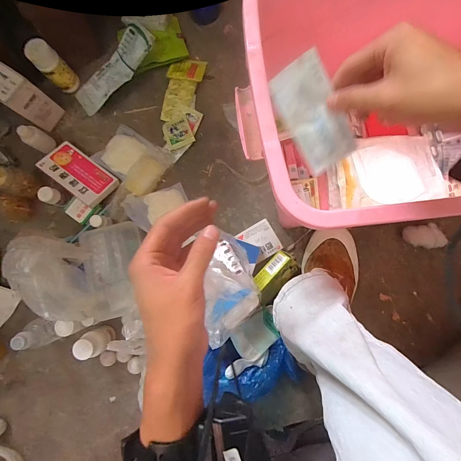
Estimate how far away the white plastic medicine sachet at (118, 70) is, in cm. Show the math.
Edges: (146, 29), (84, 110)
Real span ≈ 21.7 cm
Apparent span = √((146 - 84)² + (110 - 29)²) = 102 px
Focal length ≈ 270 px
Depth = focal length × real span / apparent span = 270 × 21.7 / 102 = 57.4 cm
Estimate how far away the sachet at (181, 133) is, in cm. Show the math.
Edges: (171, 120), (183, 147)
Real span ≈ 6.4 cm
Apparent span = √((183 - 171)² + (147 - 120)²) = 30 px
Depth = focal length × real span / apparent span = 270 × 6.4 / 30 = 57.6 cm
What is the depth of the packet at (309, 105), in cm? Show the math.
Edges: (288, 64), (335, 164)
Real span ≈ 11.9 cm
Apparent span = √((335 - 288)² + (164 - 64)²) = 110 px
Depth = focal length × real span / apparent span = 270 × 11.9 / 110 = 29.2 cm
